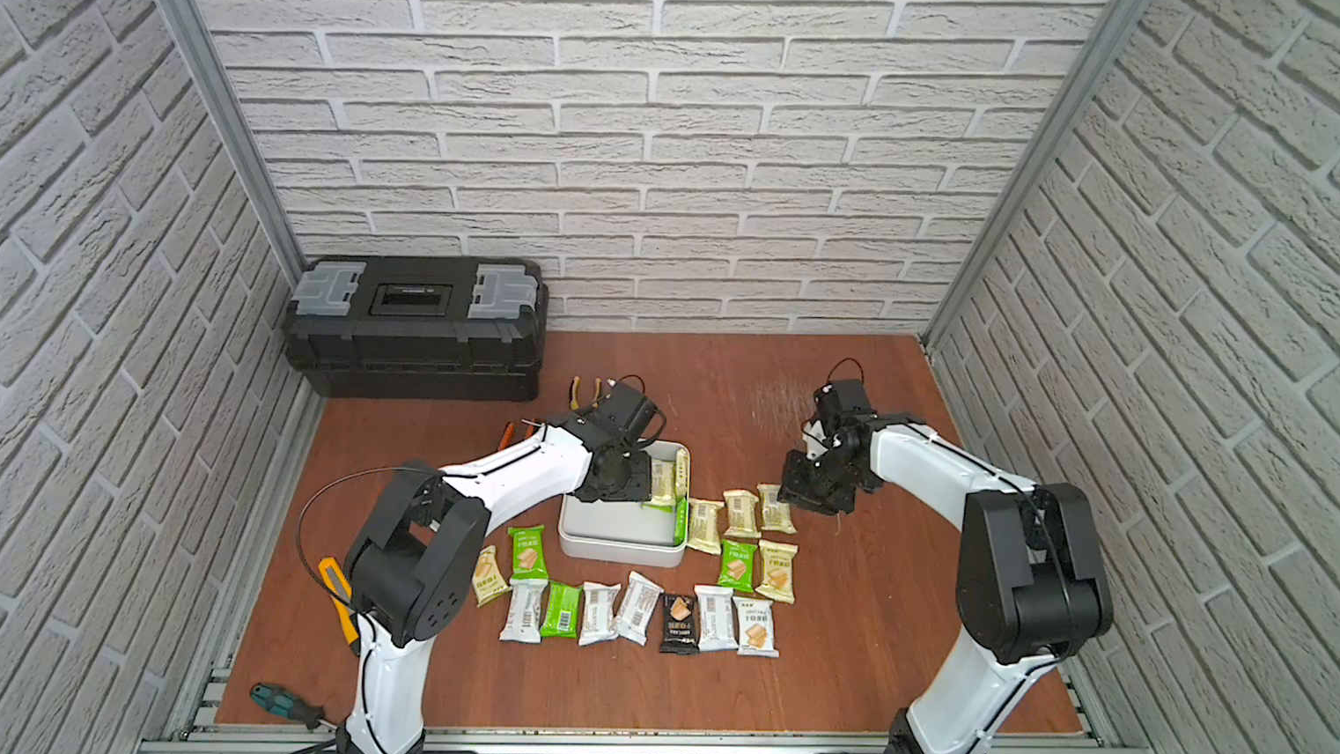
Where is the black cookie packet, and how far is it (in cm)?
(679, 610), 87.6 cm
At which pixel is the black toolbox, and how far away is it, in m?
(435, 328), 0.997 m
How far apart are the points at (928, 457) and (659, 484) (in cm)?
43.5
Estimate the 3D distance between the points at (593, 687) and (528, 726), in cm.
9.4
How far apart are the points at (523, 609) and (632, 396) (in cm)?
34.2
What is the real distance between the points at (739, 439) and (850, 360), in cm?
27.8
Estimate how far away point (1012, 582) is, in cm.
49.7
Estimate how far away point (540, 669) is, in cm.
84.4
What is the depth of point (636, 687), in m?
0.83
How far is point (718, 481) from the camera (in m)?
1.03
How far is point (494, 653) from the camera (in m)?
0.86
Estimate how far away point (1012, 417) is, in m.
1.04
